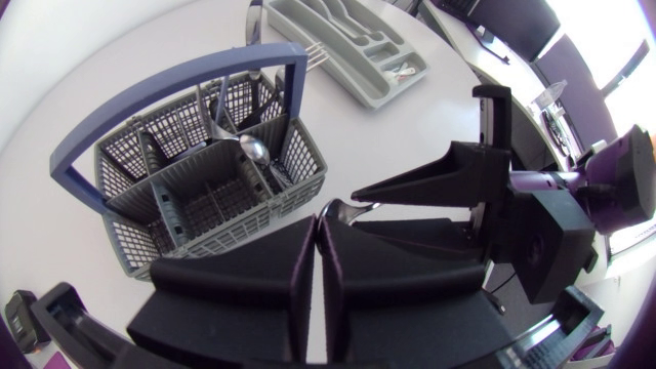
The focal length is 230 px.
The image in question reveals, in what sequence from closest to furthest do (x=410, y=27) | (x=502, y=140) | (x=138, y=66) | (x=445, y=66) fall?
(x=502, y=140) → (x=138, y=66) → (x=445, y=66) → (x=410, y=27)

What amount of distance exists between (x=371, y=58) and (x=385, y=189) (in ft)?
1.48

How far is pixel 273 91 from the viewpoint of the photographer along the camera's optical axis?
251 mm

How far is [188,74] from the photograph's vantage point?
11.1cm

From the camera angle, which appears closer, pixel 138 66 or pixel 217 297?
pixel 217 297

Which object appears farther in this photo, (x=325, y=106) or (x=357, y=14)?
(x=357, y=14)

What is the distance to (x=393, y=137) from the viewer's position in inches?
16.50

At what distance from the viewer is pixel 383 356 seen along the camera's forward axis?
27mm

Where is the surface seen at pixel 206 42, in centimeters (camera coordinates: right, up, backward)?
(-24.0, 26.7, -40.5)

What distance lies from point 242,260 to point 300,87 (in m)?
0.17

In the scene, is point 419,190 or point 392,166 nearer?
point 419,190

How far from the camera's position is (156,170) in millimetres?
203

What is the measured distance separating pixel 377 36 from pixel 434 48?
29.9 centimetres

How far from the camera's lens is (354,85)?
1.295 ft

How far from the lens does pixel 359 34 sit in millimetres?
531

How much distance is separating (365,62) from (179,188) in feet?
1.33

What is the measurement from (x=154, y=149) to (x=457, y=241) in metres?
0.31

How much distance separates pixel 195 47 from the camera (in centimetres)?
39.3

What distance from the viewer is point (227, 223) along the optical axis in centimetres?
17.9

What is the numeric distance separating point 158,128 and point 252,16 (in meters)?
0.17

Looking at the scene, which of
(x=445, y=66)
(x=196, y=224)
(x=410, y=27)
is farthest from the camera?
(x=410, y=27)

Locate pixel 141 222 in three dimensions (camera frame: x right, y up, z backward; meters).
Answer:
(-0.222, -0.070, -0.225)

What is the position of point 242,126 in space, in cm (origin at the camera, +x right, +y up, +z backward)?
(-9.8, 5.3, -28.7)
